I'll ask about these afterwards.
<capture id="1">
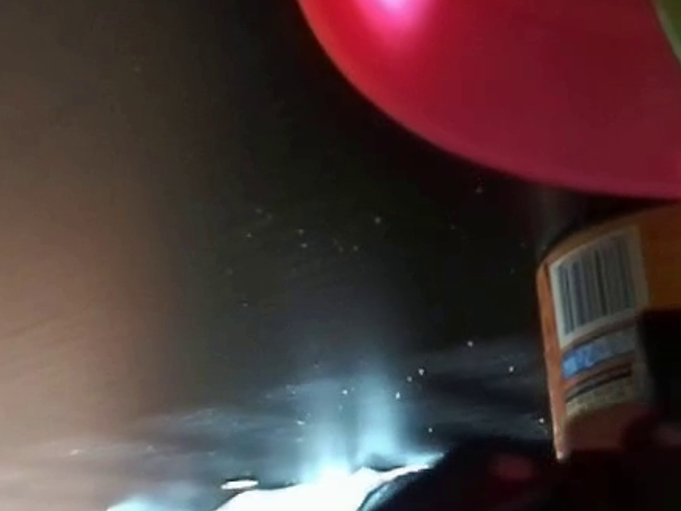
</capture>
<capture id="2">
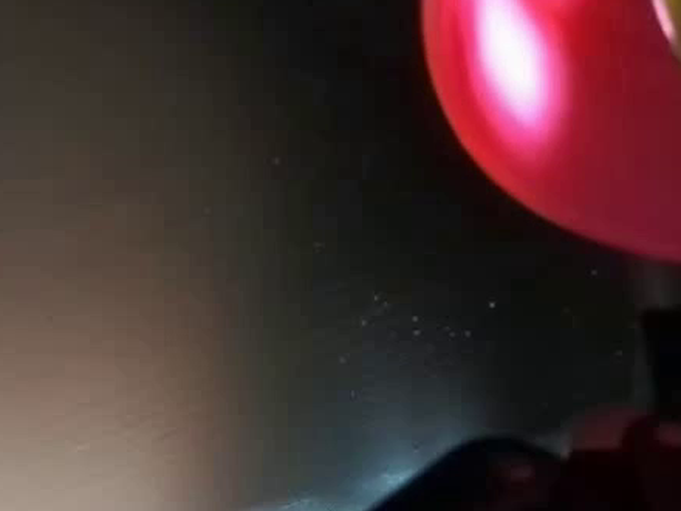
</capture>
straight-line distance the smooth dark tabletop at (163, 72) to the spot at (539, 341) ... 13.8 cm
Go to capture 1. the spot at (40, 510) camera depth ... 55.1 cm
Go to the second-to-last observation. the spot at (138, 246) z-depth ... 29.1 cm
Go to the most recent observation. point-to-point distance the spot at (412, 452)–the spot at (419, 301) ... 11.2 cm
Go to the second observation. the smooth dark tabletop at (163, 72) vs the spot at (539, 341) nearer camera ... The smooth dark tabletop at (163, 72)
